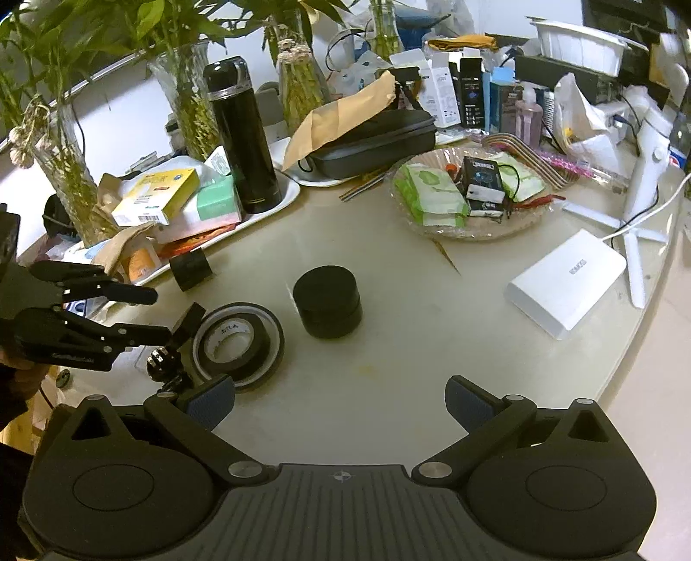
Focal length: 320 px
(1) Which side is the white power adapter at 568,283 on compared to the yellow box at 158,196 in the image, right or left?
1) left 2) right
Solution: 2
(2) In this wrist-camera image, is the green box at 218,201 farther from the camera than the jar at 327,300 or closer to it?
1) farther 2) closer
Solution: 1
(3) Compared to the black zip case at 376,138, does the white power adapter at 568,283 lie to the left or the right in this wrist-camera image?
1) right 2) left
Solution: 1
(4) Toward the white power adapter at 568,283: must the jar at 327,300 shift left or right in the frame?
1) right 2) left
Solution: 1
